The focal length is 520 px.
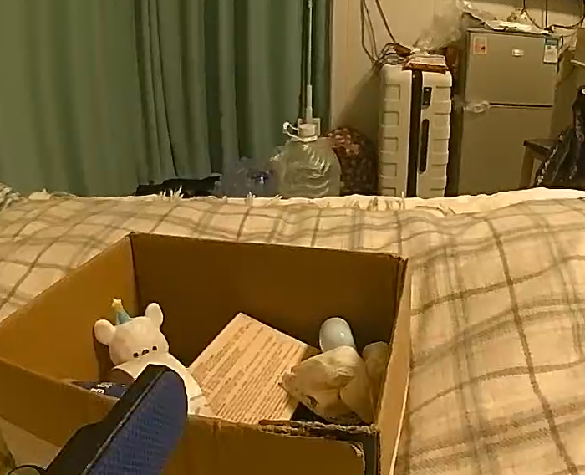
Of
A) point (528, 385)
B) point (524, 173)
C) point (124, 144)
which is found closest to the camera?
point (528, 385)

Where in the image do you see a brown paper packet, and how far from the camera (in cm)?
(250, 367), 33.4 cm

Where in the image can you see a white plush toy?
(135, 334)

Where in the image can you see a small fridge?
(507, 104)

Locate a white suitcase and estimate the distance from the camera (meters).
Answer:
(417, 133), 1.948 meters

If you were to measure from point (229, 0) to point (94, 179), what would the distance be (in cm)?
101.4

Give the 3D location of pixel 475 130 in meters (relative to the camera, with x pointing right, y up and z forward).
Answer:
(0.723, 0.434, 1.943)

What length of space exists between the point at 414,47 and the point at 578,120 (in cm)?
89.5

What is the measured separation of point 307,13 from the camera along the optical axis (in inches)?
88.18

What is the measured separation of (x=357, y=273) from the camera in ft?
1.16

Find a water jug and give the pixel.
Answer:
(307,164)

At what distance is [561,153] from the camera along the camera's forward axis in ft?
4.40

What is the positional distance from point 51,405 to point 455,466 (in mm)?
224

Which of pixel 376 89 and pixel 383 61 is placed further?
pixel 376 89

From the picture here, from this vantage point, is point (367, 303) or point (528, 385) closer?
point (528, 385)

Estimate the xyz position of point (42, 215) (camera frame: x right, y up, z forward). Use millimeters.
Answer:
(-329, 26, 615)

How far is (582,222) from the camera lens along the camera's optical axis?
0.43m

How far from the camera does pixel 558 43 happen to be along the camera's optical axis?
1803 mm

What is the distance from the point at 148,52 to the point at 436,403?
7.563 ft

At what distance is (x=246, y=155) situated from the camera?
98.90 inches

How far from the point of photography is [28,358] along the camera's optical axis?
0.28 meters

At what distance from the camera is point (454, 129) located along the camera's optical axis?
2.01m
